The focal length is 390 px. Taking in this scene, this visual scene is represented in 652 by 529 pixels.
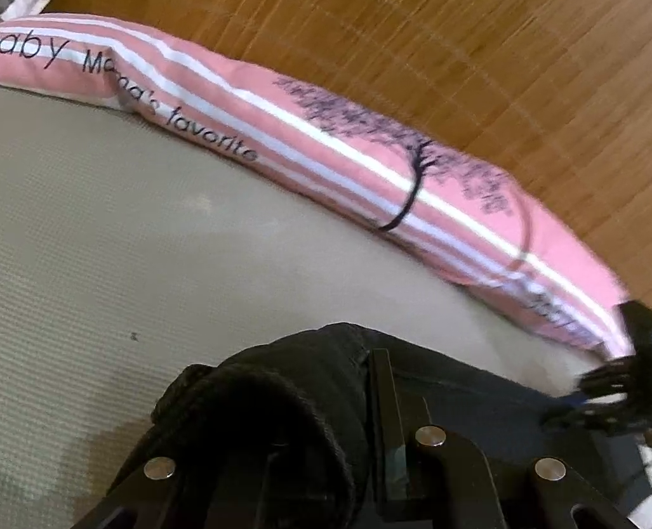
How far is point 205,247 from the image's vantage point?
0.243 metres

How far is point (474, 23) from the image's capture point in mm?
349

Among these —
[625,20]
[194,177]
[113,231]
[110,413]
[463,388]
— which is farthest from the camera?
[625,20]

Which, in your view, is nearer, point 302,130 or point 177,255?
point 177,255

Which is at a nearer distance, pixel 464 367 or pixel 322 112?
pixel 464 367

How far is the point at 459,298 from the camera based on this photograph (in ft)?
1.221

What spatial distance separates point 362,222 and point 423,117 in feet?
0.672

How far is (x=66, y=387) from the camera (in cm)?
15.1

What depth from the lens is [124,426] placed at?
0.519 ft

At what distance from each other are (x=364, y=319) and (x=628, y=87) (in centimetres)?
46.8

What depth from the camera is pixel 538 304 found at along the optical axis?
1.256 ft

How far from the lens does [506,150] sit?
0.463m

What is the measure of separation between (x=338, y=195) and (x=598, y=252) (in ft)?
1.765

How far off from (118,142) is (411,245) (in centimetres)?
25.6

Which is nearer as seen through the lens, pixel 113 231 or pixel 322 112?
pixel 113 231

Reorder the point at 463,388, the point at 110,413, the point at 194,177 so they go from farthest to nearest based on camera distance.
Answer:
the point at 194,177, the point at 463,388, the point at 110,413

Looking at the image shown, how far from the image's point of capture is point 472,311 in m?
0.372

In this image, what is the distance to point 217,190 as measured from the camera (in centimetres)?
27.2

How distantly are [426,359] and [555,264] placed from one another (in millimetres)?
293

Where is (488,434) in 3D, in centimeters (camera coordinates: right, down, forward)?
(9.0, 9.7, 19.3)

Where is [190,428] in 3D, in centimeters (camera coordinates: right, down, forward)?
(-2.8, 3.4, 7.2)

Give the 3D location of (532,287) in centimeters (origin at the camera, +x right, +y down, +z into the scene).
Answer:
(21.5, 2.5, 36.7)

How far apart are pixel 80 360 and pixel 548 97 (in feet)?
1.739
